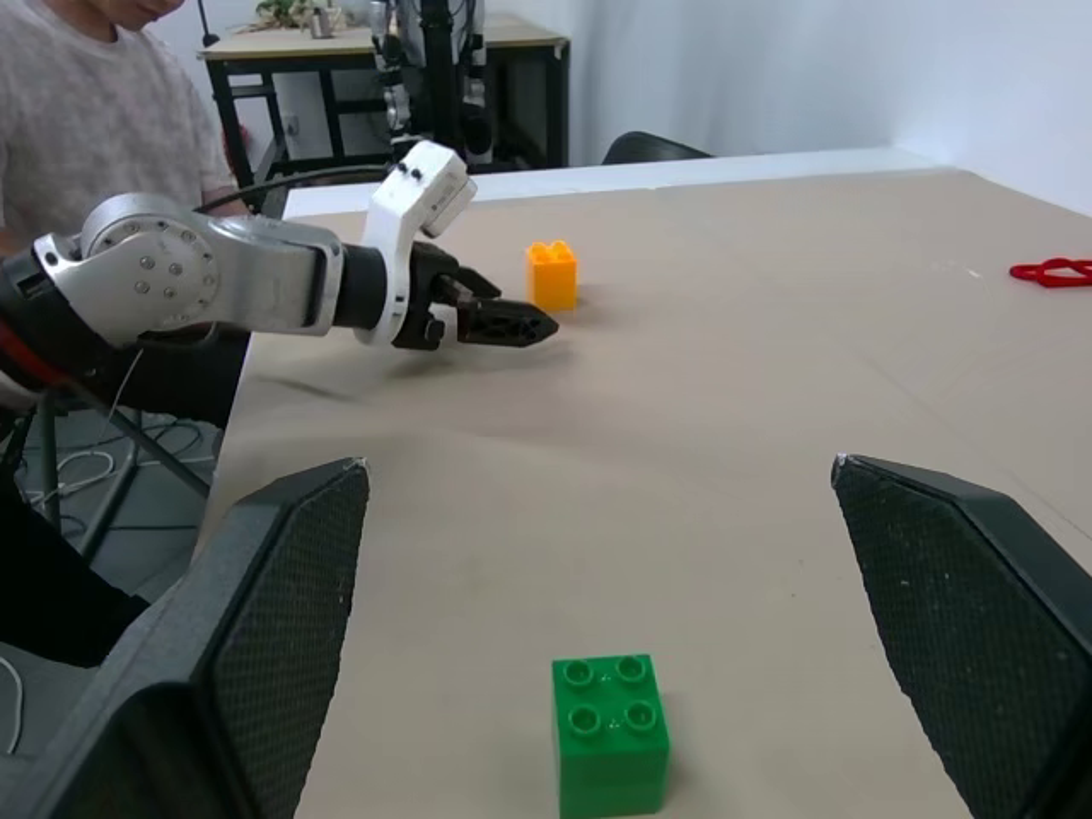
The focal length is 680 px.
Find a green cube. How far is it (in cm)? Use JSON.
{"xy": [609, 729], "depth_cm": 18.6}
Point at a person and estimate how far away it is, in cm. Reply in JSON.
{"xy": [103, 103], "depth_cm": 92.3}
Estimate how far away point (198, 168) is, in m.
1.115
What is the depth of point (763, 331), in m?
0.459
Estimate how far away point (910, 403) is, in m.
0.384
